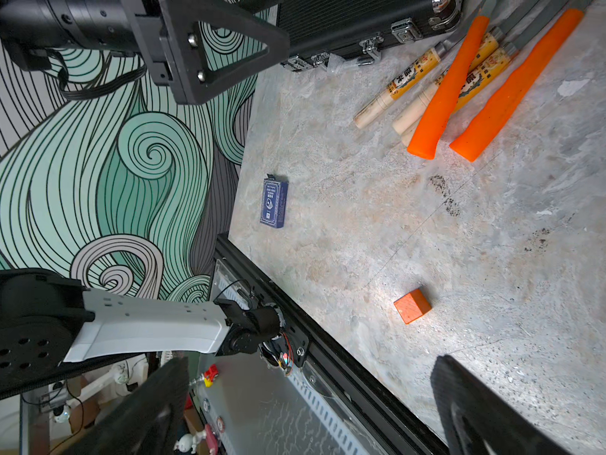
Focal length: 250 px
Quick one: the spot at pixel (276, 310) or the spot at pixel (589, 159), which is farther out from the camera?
spot at pixel (276, 310)
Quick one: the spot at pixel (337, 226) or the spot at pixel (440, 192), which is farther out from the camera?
spot at pixel (337, 226)
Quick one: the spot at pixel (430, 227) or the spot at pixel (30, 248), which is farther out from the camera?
spot at pixel (30, 248)
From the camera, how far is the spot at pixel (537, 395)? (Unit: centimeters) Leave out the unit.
26.2
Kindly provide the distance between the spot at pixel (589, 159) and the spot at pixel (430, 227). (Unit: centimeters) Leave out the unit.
15.2
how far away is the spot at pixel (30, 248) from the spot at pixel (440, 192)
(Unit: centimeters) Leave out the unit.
72.4
